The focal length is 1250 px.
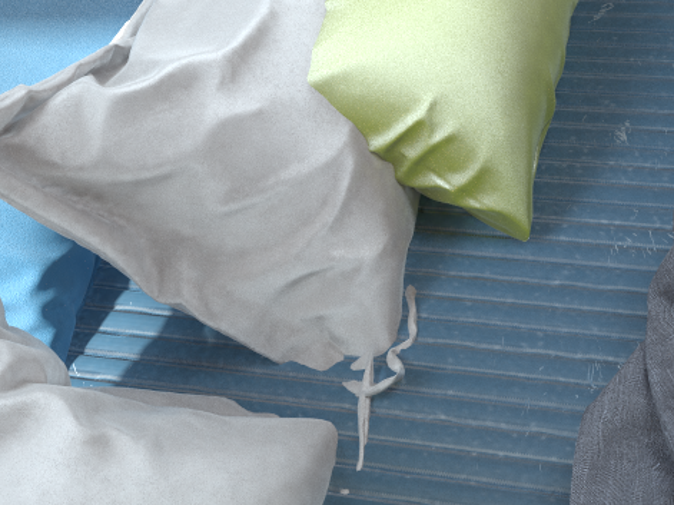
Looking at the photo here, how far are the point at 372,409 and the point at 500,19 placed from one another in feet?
1.36

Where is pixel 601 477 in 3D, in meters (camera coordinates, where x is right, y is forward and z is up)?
(0.22, 1.08, -0.18)

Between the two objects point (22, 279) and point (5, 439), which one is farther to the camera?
point (22, 279)

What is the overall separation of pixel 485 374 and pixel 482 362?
0.04 feet

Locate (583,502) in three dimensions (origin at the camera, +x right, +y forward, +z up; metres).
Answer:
(0.20, 1.07, -0.20)

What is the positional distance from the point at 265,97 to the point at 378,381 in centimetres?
29

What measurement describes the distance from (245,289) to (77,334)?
223 millimetres

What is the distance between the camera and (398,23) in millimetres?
1288

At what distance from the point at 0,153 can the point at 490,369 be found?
50 centimetres

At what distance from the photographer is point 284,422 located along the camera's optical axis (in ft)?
4.05

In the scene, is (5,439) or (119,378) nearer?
(5,439)

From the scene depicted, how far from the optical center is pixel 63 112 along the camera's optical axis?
1.19 meters

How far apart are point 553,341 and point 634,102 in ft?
1.05

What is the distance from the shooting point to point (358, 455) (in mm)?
1238

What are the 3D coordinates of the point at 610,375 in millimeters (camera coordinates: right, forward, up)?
(258, 1222, -114)

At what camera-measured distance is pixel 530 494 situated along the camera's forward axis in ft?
3.86

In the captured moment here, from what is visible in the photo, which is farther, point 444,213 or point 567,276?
point 444,213

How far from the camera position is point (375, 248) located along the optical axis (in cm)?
129

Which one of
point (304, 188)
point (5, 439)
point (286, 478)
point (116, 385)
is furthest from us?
point (116, 385)

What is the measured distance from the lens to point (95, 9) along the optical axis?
4.83 ft

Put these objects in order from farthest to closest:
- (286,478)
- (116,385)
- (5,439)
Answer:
1. (116,385)
2. (286,478)
3. (5,439)

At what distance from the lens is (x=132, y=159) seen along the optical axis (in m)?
1.20

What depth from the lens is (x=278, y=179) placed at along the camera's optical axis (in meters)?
1.25
